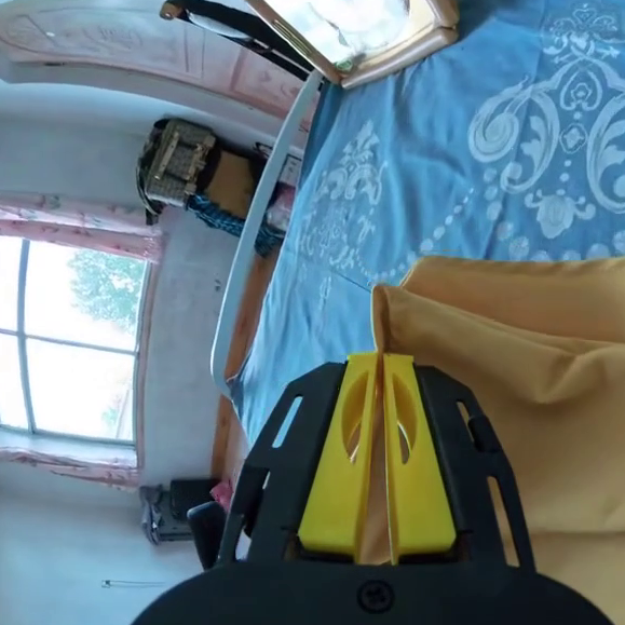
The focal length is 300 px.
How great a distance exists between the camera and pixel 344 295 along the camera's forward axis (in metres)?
0.40

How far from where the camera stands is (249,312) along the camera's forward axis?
8.988ft

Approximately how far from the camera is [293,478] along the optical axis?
0.07 m

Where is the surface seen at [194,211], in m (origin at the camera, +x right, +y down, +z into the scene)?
(-0.788, -0.675, 1.936)

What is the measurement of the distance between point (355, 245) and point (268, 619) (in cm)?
40.0

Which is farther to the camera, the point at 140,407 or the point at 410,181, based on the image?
the point at 140,407

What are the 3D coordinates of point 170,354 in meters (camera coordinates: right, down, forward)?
(-1.324, 0.342, 2.674)

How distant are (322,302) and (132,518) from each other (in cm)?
391.2

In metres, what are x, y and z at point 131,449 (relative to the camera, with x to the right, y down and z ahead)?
(-2.143, 1.427, 2.965)

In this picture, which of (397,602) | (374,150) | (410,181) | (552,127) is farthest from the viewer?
(374,150)

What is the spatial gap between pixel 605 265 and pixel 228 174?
202.5 centimetres

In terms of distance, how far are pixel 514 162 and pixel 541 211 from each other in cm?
5.9

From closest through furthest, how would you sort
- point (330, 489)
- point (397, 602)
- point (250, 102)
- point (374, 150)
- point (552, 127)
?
point (397, 602) < point (330, 489) < point (552, 127) < point (374, 150) < point (250, 102)

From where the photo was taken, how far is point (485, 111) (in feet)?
0.79

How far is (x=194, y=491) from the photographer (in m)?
2.95

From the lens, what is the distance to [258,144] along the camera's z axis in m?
1.70

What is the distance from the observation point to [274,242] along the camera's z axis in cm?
218.9

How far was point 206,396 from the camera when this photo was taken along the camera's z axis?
291.8 centimetres

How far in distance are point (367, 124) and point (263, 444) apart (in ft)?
1.71

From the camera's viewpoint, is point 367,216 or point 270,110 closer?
point 367,216

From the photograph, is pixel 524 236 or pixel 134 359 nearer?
pixel 524 236

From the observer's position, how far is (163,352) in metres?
2.65

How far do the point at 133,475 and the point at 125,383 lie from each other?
3.327 ft
